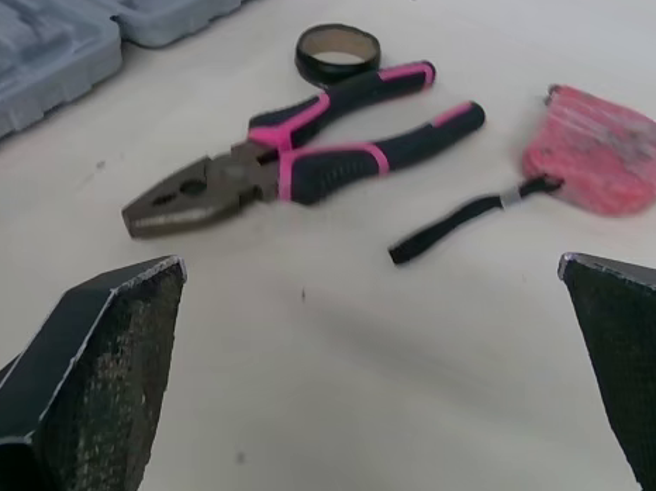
In this photo, of the surface at column 169, row 304 and the surface at column 332, row 147, the one closer to the camera is the surface at column 169, row 304.
Of the surface at column 508, row 109 and the surface at column 124, row 360, the camera is farther from the surface at column 508, row 109.
Looking through the camera, the surface at column 393, row 134 is about 10.0 inches away.
In camera coordinates, the surface at column 255, row 24 has a depth of 12.5 inches.
The surface at column 72, row 441 sits 2.3 inches from the camera.
From the surface at column 255, row 24 to the surface at column 124, row 360 it is 11.2 inches.
